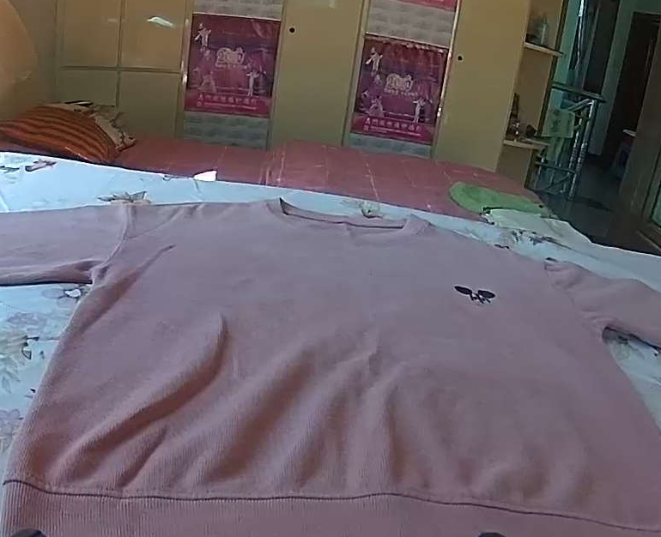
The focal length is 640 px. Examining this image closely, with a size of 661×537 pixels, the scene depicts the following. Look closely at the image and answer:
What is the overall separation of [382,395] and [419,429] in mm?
43

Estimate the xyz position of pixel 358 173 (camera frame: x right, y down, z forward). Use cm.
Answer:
(9.4, -31.7, 212.9)

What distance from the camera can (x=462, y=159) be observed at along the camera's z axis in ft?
10.068

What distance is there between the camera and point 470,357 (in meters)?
0.546

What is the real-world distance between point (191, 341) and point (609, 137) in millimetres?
5561

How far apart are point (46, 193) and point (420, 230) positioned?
1.550 feet

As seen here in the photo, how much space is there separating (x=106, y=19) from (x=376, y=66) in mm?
1223

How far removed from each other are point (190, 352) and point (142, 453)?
12.0 centimetres

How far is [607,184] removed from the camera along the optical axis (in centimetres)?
522.1

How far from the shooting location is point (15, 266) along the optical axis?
56.4 centimetres

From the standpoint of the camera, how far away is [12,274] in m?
0.548

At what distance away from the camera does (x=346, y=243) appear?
73.7cm

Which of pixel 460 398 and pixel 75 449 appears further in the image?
pixel 460 398

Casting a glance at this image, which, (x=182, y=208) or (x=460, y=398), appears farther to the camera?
(x=182, y=208)

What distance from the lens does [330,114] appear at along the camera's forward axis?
291.9cm

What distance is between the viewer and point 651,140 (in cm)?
374.3

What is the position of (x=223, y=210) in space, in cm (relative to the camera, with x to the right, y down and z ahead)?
(-12.8, -7.2, 77.5)

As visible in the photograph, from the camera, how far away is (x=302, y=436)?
1.343 ft

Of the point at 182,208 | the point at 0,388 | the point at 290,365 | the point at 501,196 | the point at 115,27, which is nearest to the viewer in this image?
the point at 0,388

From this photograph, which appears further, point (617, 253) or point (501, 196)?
point (501, 196)

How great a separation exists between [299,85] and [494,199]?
118.3 centimetres

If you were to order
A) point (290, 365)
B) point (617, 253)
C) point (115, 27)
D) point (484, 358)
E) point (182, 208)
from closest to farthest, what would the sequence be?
1. point (290, 365)
2. point (484, 358)
3. point (182, 208)
4. point (617, 253)
5. point (115, 27)

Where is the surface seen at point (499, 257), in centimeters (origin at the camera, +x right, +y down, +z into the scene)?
(21.1, -1.8, 79.0)
